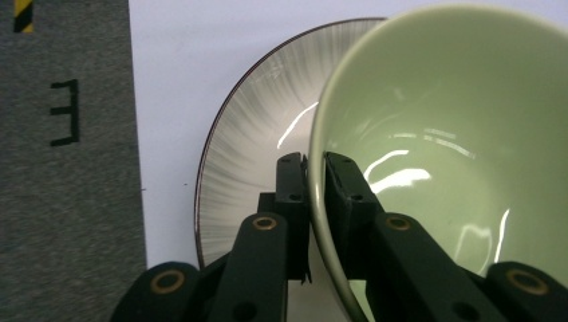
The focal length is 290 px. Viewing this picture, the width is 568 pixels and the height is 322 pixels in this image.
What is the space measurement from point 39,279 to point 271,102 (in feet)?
2.435

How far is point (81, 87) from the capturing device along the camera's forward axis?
73.8 centimetres

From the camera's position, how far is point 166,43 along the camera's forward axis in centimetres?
15.7

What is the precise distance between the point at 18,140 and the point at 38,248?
26.7 cm

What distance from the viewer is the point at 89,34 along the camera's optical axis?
791 mm

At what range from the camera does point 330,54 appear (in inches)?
5.47

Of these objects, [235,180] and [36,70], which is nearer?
[235,180]

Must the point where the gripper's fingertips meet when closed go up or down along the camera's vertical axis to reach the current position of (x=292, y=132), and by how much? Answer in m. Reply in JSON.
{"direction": "up", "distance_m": 0.021}

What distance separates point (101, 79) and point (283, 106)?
0.800m

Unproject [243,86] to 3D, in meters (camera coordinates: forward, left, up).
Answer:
(0.118, 0.017, 0.030)

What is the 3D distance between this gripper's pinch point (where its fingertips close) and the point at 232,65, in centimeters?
8.3

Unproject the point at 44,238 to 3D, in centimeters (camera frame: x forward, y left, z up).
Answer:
(62.6, 52.0, -16.7)

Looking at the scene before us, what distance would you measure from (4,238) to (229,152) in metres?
0.783

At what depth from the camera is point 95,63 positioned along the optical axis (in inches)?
30.09

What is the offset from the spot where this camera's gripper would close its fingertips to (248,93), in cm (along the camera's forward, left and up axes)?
(0.7, 2.4, 3.6)

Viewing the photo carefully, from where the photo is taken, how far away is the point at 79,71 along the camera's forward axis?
0.752 m

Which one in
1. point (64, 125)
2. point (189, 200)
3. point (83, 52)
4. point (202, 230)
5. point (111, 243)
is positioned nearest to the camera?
point (202, 230)

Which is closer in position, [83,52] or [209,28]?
[209,28]

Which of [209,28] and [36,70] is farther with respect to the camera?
[36,70]

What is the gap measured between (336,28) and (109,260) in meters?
0.692

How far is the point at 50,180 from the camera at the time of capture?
664mm

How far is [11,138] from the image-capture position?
68.5 centimetres

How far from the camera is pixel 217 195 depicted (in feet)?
0.364

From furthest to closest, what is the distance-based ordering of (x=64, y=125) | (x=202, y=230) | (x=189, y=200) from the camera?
(x=64, y=125)
(x=189, y=200)
(x=202, y=230)

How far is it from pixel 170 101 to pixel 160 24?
1.95 inches

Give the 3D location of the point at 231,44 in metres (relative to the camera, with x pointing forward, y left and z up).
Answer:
(0.162, 0.030, 0.065)
